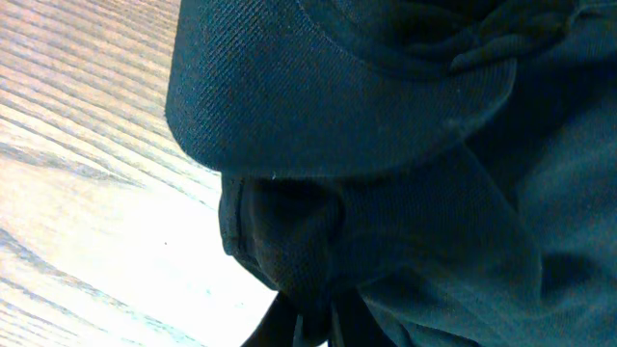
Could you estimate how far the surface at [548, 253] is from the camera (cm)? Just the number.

14.2

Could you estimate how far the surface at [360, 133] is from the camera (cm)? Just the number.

12.0

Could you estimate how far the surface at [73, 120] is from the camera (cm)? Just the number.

15.6

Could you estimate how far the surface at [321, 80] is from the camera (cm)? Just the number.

11.5

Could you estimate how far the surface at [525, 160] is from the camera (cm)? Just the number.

13.7

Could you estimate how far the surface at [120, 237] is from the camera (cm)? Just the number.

16.2

